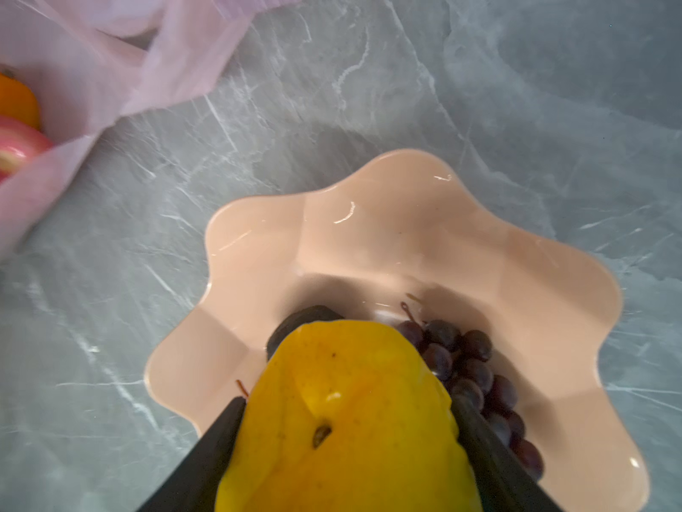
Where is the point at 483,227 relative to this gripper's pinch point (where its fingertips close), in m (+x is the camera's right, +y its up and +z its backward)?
(0.068, 0.062, -0.045)

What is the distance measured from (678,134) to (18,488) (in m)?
0.60

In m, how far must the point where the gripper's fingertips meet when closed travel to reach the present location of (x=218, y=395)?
0.13

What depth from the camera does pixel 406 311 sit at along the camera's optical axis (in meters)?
0.19

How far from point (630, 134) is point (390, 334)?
20.1 cm

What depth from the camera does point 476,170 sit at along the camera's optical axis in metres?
0.18

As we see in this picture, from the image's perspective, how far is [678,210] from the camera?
164mm

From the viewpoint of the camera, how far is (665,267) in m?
0.17

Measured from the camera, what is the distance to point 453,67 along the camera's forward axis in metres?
0.18

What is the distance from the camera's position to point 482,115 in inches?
6.97

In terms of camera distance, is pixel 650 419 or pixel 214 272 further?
pixel 650 419

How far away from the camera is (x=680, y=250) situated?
0.17 metres

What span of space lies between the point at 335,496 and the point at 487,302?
0.14 meters

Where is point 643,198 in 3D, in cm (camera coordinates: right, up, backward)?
(18.9, 3.3, -16.7)

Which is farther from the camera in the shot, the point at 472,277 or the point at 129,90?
the point at 129,90

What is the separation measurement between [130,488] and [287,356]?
30.9cm

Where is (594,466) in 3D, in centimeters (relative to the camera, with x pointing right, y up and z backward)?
(12.8, -9.9, -13.9)

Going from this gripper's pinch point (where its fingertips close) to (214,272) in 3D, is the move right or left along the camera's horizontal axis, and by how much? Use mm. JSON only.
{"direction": "left", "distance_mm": 74}

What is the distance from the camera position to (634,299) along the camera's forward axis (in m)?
0.18

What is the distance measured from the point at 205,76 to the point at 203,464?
223mm

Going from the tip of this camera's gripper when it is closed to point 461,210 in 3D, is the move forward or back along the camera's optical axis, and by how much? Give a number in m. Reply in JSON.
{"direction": "forward", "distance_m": 0.043}

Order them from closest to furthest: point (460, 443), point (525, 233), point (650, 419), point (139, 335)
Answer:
point (460, 443)
point (525, 233)
point (650, 419)
point (139, 335)

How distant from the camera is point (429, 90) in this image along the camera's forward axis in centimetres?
18.1

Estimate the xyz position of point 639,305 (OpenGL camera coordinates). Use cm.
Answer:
(19.4, -3.0, -17.6)

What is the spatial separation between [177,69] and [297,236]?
5.99 inches

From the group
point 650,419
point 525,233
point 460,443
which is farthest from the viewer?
point 650,419

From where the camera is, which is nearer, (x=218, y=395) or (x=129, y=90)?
(x=218, y=395)
